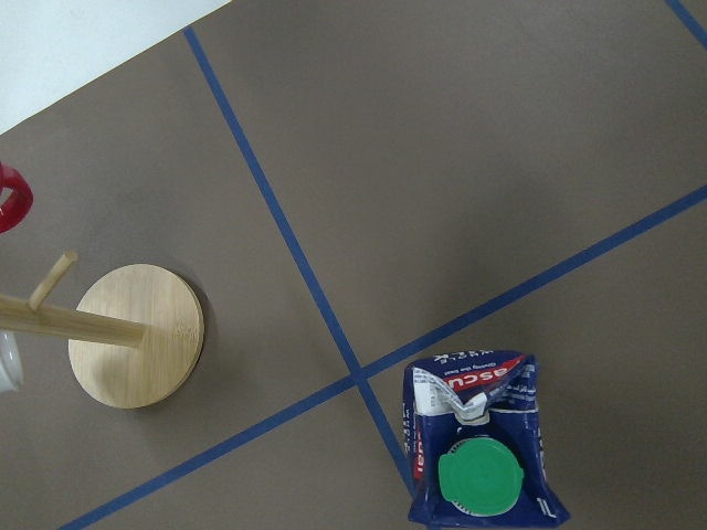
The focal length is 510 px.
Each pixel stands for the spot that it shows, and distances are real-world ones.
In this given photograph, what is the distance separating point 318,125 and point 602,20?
0.271 metres

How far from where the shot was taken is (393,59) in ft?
1.584

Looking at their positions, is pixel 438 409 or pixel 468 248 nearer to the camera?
pixel 438 409

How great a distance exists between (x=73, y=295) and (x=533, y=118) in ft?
1.479

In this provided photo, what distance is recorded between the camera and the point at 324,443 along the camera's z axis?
42.0 centimetres

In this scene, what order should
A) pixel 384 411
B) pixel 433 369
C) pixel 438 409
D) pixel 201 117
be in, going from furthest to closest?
pixel 201 117 → pixel 384 411 → pixel 433 369 → pixel 438 409

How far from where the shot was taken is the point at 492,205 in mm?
439

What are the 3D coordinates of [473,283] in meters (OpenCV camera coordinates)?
(0.099, 0.013, 0.428)

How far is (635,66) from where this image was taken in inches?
17.46

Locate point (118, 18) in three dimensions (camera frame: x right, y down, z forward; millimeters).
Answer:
(-271, -288, 590)

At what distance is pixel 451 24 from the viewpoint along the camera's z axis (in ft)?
1.577

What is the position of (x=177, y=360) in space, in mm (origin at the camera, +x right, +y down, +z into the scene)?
(-152, 80, 442)

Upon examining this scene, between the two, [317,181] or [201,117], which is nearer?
[317,181]

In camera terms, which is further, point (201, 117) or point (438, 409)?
point (201, 117)

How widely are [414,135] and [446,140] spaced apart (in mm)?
29

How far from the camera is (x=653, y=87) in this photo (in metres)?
0.437

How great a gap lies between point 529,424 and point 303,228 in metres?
0.290

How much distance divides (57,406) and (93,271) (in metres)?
0.127

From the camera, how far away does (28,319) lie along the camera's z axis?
32.4 centimetres

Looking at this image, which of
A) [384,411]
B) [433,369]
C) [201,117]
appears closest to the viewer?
[433,369]

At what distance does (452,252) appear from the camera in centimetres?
43.6

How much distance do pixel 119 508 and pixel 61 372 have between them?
134 mm

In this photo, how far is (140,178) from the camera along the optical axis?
1.640ft
